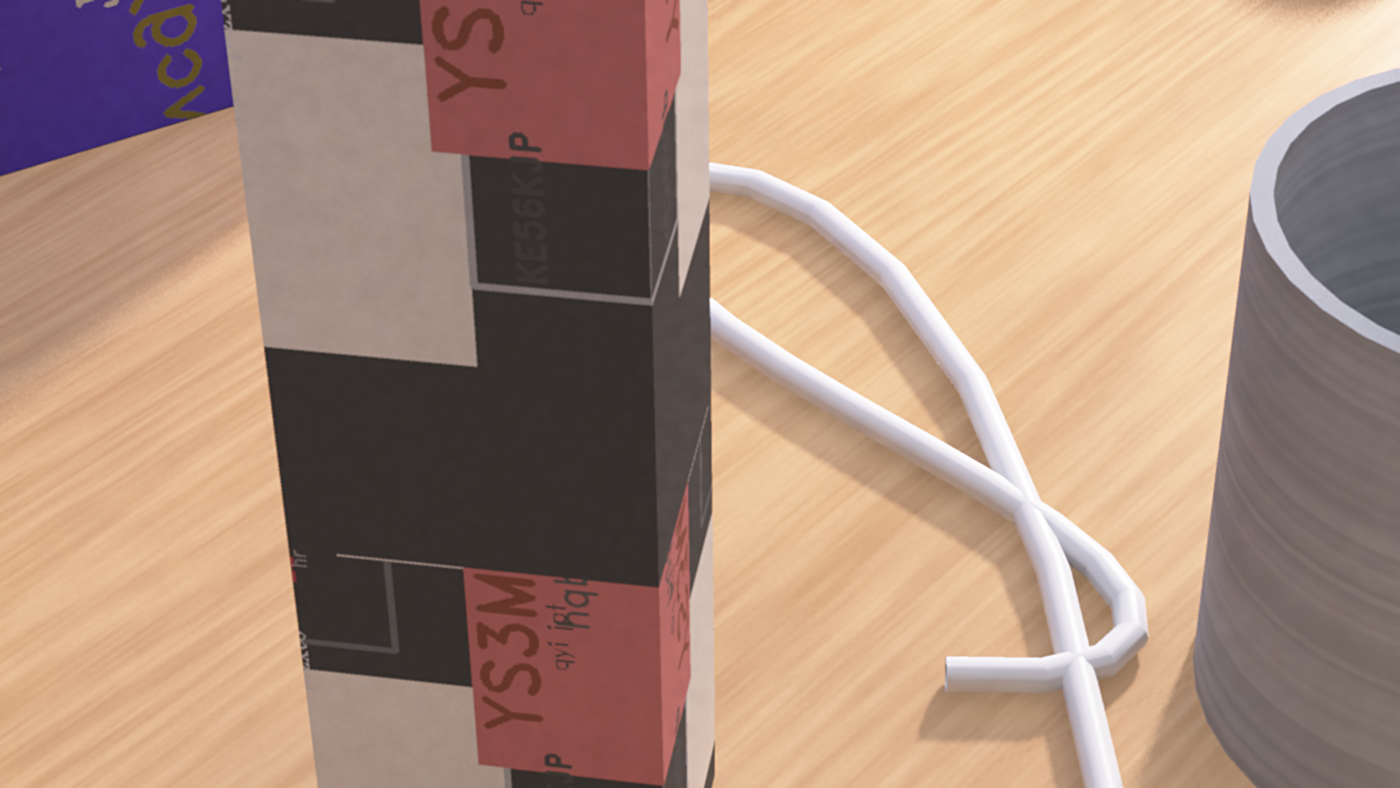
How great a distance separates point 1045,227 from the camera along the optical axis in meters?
0.526

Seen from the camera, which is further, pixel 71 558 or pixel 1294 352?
pixel 71 558

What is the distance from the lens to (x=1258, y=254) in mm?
381

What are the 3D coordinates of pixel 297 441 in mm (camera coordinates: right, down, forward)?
(-46, 5, 344)

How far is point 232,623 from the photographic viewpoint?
1.461 feet

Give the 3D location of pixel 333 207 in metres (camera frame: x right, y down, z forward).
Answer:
(-0.040, -0.020, 0.323)

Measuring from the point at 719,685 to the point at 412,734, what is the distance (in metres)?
0.075

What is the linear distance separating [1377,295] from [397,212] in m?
0.170

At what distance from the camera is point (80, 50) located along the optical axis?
0.536 m

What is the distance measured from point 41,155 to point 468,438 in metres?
0.230

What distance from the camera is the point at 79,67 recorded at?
1.764 feet

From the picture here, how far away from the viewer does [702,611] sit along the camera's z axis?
0.389 meters

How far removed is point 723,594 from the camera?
17.70 inches

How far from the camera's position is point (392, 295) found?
329 mm

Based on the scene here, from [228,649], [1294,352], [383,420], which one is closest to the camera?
[383,420]

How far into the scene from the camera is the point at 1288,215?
1.333ft

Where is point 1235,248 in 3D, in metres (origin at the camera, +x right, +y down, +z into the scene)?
(0.093, -0.025, 0.520)

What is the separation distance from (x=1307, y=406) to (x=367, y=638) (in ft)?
0.396

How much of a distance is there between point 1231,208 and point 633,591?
21.5 cm

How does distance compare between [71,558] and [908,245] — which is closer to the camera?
[71,558]

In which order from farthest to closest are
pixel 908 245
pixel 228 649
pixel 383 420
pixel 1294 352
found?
pixel 908 245 > pixel 228 649 > pixel 1294 352 > pixel 383 420

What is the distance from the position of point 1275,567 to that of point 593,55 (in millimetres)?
137
